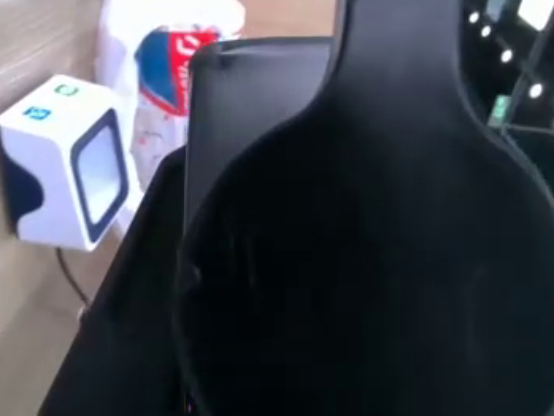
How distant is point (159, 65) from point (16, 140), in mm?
181
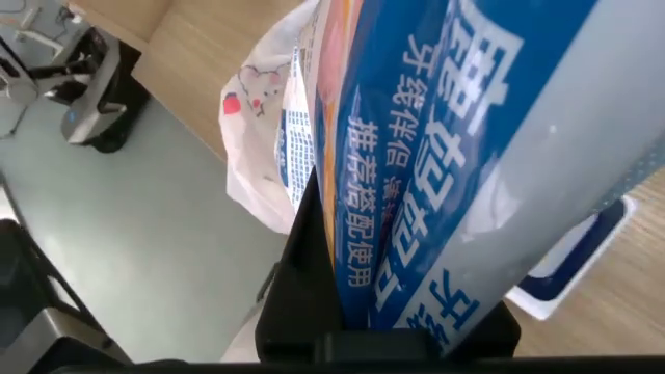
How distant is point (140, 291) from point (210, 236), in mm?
445
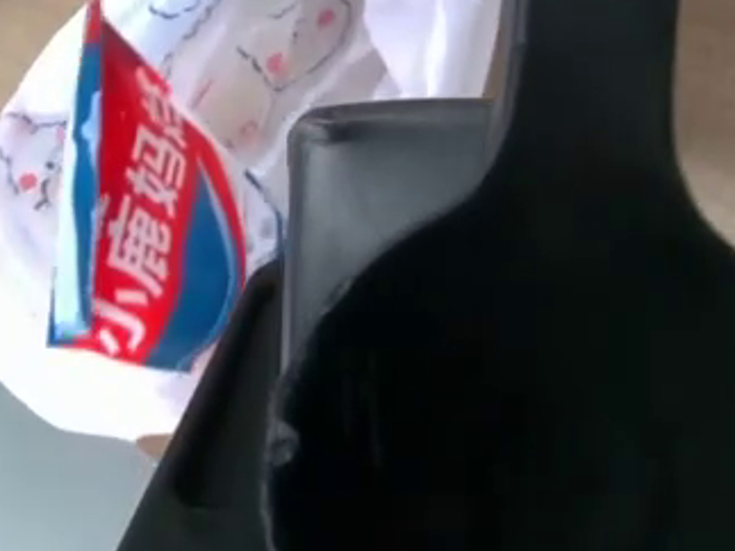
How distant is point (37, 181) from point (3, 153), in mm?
22
